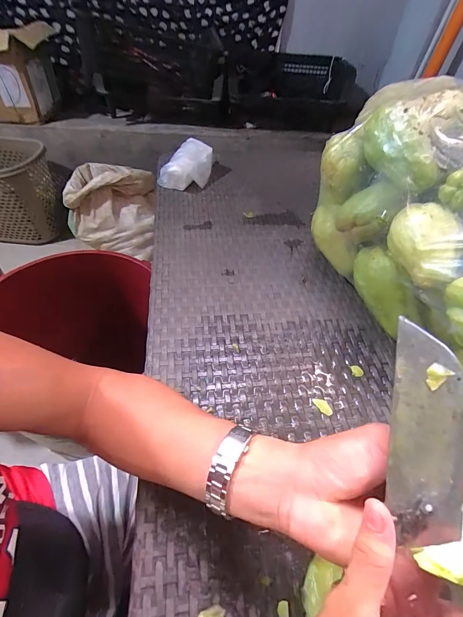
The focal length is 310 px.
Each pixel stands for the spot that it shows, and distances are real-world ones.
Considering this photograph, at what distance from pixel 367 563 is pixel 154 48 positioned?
191.9 centimetres

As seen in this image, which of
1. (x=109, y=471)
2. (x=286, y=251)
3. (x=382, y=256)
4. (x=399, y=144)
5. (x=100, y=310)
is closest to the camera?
(x=399, y=144)

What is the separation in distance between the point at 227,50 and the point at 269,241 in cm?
127.7

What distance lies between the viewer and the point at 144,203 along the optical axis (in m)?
1.31

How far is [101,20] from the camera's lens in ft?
4.20

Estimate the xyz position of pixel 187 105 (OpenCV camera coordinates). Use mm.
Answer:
(-194, -898, 1361)

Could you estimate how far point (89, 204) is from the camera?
124.8 cm

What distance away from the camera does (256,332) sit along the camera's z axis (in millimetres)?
455

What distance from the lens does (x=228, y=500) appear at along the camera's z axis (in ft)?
0.75

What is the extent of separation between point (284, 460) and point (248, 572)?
142 mm

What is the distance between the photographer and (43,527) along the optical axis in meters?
0.40

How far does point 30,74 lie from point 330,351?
1.52 metres

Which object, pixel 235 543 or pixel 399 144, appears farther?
pixel 399 144

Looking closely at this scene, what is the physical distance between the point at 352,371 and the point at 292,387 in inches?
3.54

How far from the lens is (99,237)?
1327 millimetres

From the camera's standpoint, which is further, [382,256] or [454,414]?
[382,256]

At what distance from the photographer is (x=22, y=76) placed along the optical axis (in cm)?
117.3

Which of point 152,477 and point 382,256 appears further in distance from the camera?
point 382,256

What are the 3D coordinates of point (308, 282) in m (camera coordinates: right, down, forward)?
(0.130, -0.044, 0.522)

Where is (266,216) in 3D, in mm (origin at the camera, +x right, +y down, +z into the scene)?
(74, -191, 639)

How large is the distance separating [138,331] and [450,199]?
2.229 feet

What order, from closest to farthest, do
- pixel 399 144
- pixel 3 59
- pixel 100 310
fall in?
pixel 399 144 < pixel 100 310 < pixel 3 59

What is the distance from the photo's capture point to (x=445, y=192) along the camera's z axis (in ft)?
1.13
